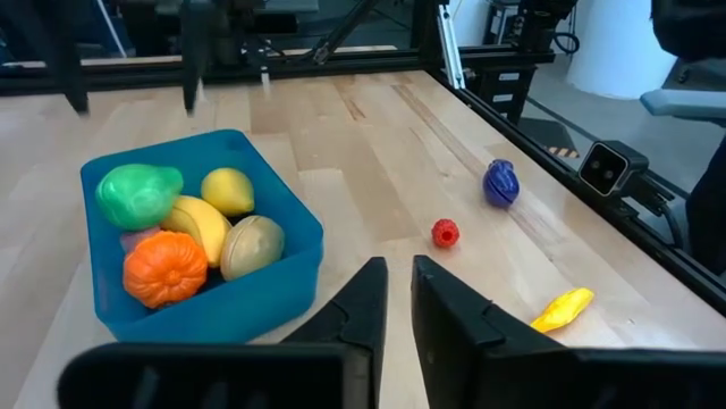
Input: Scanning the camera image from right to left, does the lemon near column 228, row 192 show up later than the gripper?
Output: yes
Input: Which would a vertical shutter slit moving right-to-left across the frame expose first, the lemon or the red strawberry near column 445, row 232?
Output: the red strawberry
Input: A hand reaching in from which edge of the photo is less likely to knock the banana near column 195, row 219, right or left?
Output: right
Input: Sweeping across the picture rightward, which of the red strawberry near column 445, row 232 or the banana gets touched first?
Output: the banana
